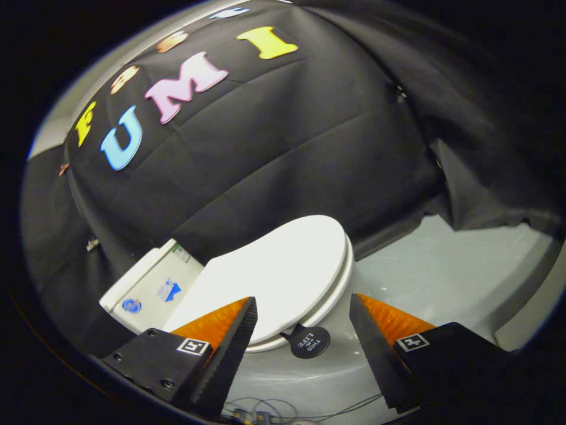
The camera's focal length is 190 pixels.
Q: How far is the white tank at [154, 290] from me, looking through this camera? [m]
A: 0.385 m
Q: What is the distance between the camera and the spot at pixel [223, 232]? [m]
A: 0.769 m
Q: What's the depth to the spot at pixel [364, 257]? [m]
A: 0.728 m
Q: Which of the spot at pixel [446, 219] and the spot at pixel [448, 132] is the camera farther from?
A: the spot at pixel [446, 219]
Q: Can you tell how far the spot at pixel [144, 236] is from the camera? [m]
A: 0.794 m
